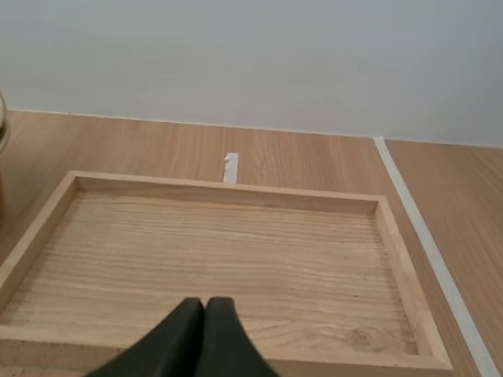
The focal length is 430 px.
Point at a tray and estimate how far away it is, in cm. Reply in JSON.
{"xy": [314, 267], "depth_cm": 29.9}
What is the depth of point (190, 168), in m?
0.407
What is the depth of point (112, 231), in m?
0.313
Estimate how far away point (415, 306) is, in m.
0.260
